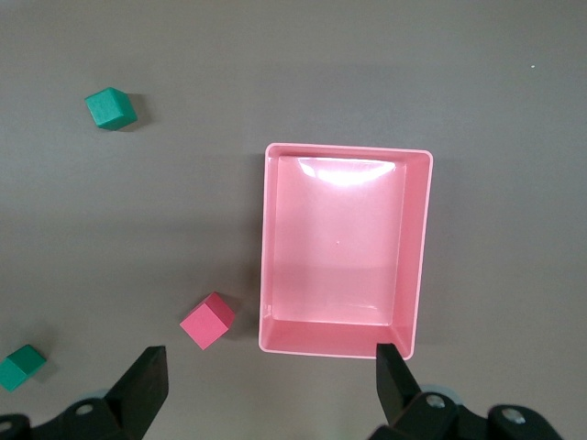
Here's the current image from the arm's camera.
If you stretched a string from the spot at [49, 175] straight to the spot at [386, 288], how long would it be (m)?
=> About 0.630 metres
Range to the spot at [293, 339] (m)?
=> About 0.579 metres
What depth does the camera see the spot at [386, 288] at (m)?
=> About 0.627 metres
